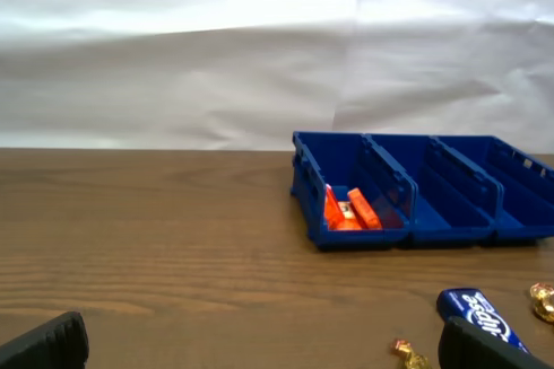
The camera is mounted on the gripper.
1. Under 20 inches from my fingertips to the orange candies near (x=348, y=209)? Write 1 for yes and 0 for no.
1
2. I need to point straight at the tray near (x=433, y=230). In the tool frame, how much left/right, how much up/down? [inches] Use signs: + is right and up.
(6.9, -5.1)
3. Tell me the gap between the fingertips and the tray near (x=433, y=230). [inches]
14.0
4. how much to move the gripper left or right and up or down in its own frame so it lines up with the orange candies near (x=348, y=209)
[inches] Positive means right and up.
(3.6, -5.1)
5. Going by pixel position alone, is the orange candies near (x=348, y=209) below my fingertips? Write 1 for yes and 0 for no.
0
